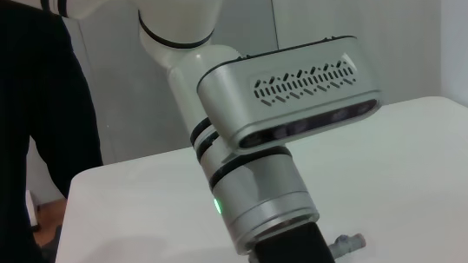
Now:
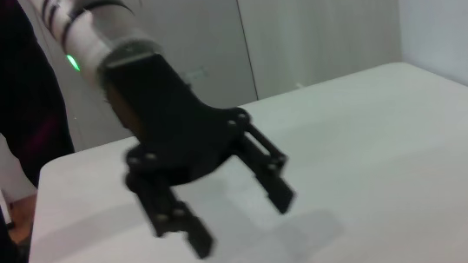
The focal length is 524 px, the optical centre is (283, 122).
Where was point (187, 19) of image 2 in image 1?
[223, 36]
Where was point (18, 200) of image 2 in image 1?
[45, 204]
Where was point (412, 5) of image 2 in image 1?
[455, 39]
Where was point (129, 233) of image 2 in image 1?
[155, 255]
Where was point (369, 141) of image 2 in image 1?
[404, 176]
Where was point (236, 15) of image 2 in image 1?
[271, 34]
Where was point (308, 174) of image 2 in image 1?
[339, 207]
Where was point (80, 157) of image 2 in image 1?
[111, 171]
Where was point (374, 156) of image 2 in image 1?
[409, 193]
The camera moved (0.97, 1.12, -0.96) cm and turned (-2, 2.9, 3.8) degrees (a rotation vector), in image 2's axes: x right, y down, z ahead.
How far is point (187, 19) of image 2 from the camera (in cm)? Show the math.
In image 1: (223, 36)
Lens distortion: small
With the camera's turn undone = (223, 36) rotated by (2, -2.9, -3.8) degrees = (189, 22)
Disparity in y = 22 - 19 = 3 px, too small to triangulate
Depth by eye ≈ 222.4 cm
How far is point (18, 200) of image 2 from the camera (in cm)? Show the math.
In image 1: (45, 204)
Lens distortion: small
With the camera's turn undone = (45, 204) rotated by (2, -2.9, -3.8) degrees = (19, 204)
Disparity in y = 204 - 200 = 4 px, too small to triangulate
Depth by eye ≈ 215.7 cm
